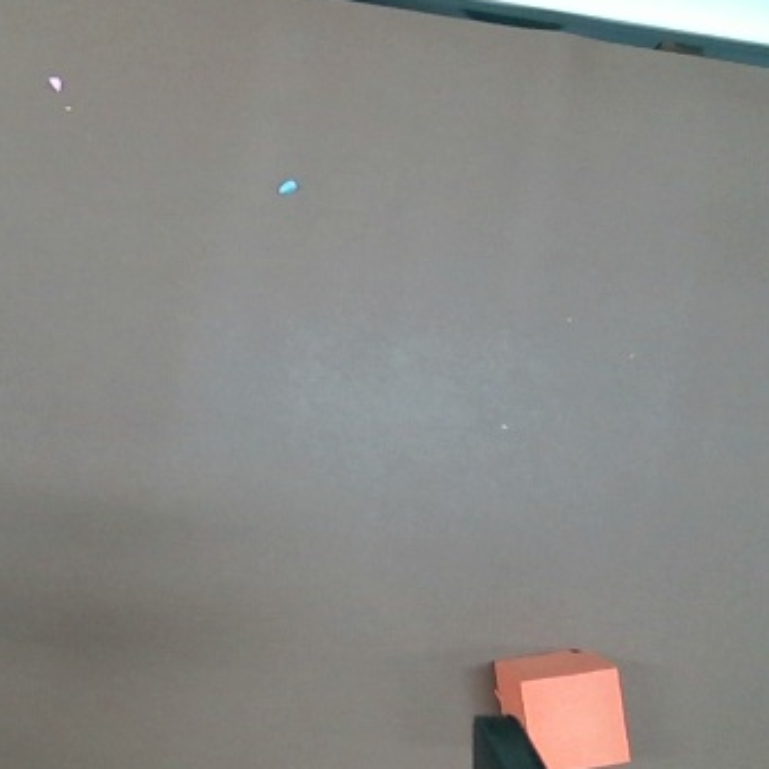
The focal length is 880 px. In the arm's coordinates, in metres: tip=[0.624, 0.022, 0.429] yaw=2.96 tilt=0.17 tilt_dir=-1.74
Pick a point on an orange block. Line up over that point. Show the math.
Orange block: pixel (565, 695)
Going straight down, the gripper lands at: (255, 530)
Gap right in the image ≈ 0.189 m
Gap up in the image ≈ -0.098 m
Image right, in the arm's axes = (cos(yaw), sin(yaw)) = (cos(2.96), sin(2.96)) = (-0.984, 0.181)
Image up, in the arm's axes = (-sin(yaw), cos(yaw)) = (-0.181, -0.984)
Move = gap right × image right + gap up × image up = 0.189 × (-0.984, 0.181) + (-0.098) × (-0.181, -0.984) = (-0.168, 0.131) m
Goal = tip + move = (0.624, 0.022) + (-0.168, 0.131) = (0.456, 0.153) m
Length of the move = √((-0.168)² + 0.131²) = 0.213 m
Lined up already (within 0.02 m)? 0.213 ≥ 0.02, so no
